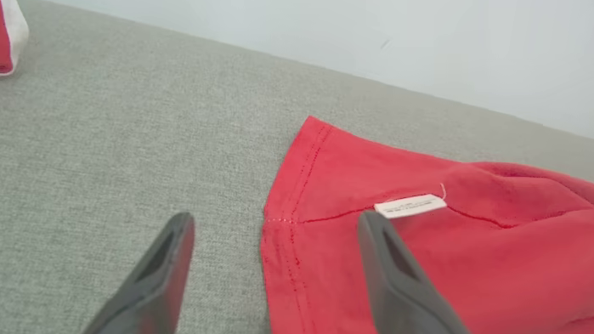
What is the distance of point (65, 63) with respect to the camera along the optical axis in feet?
0.94

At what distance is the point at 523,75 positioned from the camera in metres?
0.68

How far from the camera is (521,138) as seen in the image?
1.449 ft

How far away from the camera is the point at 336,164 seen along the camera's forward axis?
0.26 metres

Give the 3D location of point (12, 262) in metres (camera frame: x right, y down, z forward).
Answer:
(-0.117, 0.039, 0.159)

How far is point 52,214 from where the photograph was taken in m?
0.18

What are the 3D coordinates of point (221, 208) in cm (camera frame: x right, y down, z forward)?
(-3.9, 2.2, 21.4)

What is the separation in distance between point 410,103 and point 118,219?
318 mm

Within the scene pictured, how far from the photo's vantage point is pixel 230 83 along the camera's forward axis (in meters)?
0.33

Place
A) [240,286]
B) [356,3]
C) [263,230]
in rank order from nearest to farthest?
1. [240,286]
2. [263,230]
3. [356,3]

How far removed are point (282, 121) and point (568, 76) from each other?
597 millimetres

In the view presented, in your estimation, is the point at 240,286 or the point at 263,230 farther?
the point at 263,230

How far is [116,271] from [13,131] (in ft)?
0.36

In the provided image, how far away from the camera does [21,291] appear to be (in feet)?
0.50

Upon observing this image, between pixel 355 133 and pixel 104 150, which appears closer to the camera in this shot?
pixel 104 150

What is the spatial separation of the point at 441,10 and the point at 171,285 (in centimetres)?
62.8

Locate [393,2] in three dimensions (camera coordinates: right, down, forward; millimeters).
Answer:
(132, -224, 605)

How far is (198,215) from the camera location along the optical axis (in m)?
0.21

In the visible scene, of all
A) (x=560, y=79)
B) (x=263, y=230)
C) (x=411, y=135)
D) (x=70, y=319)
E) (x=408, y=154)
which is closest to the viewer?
(x=70, y=319)

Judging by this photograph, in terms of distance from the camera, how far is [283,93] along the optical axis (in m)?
0.34

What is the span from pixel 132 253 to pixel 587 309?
224 millimetres

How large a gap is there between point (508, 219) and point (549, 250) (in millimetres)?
25

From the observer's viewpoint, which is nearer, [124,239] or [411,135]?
[124,239]
